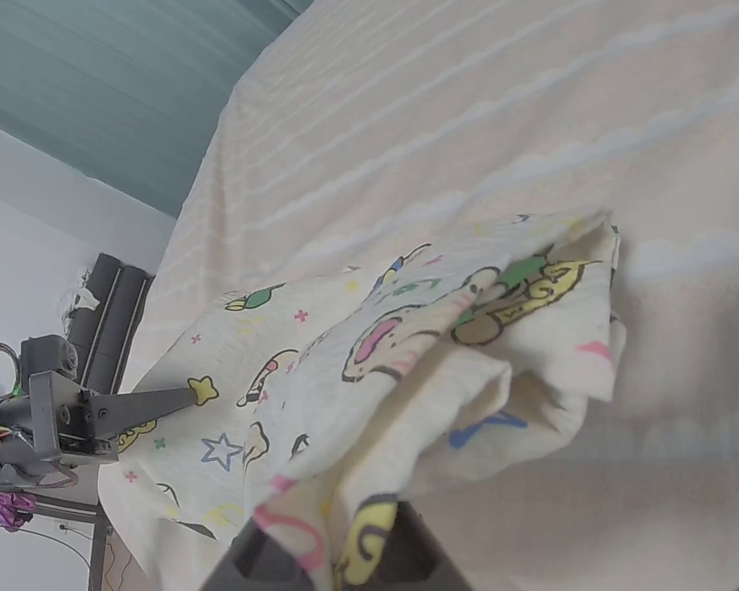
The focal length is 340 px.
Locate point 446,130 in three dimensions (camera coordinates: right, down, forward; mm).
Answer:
(65, -132, 258)

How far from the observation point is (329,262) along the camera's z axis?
29.7cm

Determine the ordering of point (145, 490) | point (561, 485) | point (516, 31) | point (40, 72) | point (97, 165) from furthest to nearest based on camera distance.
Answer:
point (97, 165) → point (40, 72) → point (516, 31) → point (145, 490) → point (561, 485)

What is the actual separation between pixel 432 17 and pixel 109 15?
1505mm

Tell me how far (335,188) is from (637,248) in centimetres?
26.8

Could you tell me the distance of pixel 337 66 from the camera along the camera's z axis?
47.3 cm

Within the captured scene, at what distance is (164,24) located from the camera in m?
0.985

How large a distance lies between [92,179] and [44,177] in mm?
314

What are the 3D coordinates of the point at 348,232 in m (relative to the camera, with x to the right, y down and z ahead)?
(-0.018, -0.055, 0.295)

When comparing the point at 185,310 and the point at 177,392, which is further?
the point at 185,310

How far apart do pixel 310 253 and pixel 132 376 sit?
0.591m

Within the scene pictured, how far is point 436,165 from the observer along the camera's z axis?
25.2 centimetres

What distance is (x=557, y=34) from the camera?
0.685ft

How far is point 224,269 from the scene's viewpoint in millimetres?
452

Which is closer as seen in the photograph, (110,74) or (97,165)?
(110,74)

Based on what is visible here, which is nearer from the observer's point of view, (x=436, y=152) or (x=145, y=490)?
(x=145, y=490)

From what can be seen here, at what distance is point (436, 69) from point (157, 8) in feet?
4.647

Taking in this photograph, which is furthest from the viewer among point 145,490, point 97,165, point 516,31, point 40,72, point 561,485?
point 97,165

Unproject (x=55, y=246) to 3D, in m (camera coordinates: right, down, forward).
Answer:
(-1.859, -0.274, 1.509)

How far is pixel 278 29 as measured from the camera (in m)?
1.089

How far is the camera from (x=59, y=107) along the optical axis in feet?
3.953

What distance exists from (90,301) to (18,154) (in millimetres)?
1056

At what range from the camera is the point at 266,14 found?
1025 millimetres
